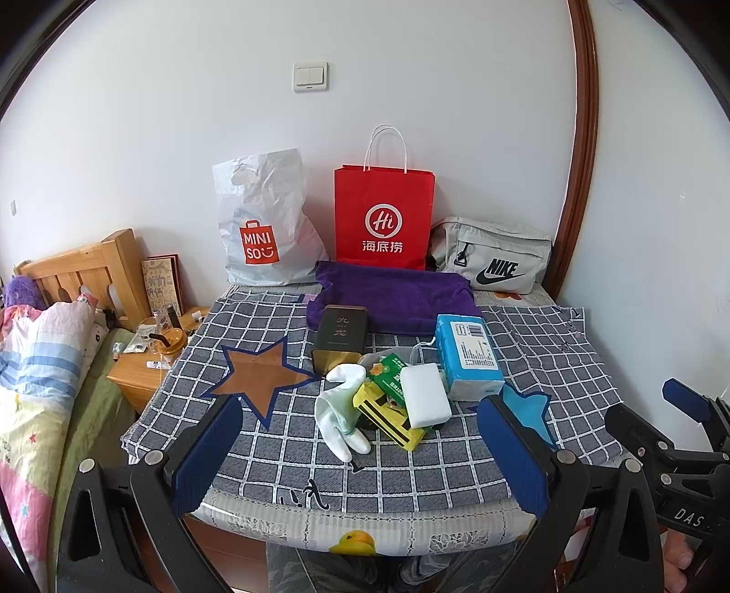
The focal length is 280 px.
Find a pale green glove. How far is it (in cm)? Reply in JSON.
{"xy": [341, 412], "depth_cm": 35.0}
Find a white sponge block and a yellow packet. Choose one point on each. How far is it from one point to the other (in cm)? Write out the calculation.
White sponge block: at (427, 395), depth ≈ 34.6 cm
Yellow packet: at (388, 416), depth ≈ 34.4 cm
Offset in the image plane ≈ 5.7 cm
Depth offset = 34.6 − 34.4 = 0.2 cm
Straight-line distance = √(offset in the image plane² + depth offset²) = √(5.7² + 0.2²) = 5.7 cm
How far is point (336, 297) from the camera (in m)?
0.623
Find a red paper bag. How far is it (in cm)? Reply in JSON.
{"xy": [384, 215], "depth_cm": 62.2}
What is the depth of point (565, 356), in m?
0.491
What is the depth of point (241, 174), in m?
0.483
